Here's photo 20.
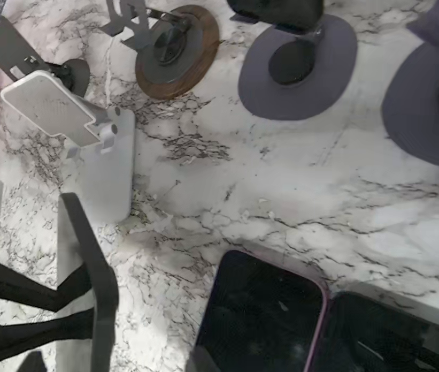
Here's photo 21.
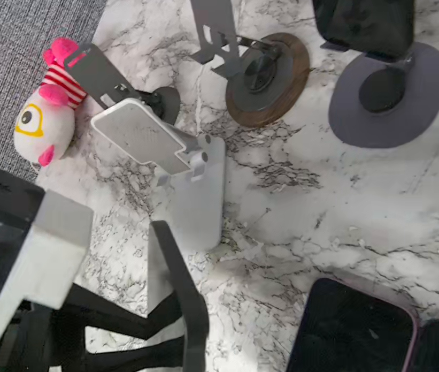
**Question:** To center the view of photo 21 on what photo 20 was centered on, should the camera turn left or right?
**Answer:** right

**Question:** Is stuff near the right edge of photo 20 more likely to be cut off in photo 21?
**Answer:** yes

